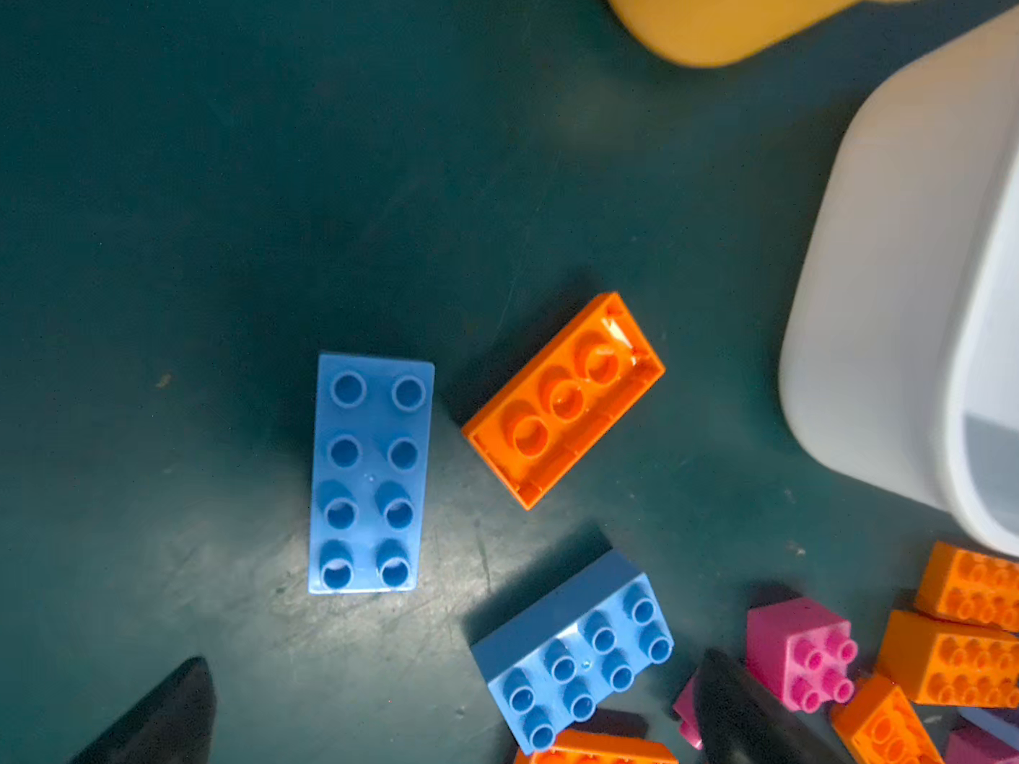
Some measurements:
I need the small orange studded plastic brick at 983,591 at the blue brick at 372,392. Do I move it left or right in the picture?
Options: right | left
left
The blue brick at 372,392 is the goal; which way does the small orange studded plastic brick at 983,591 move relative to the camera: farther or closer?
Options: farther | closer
closer
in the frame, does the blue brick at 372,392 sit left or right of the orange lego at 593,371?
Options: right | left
left
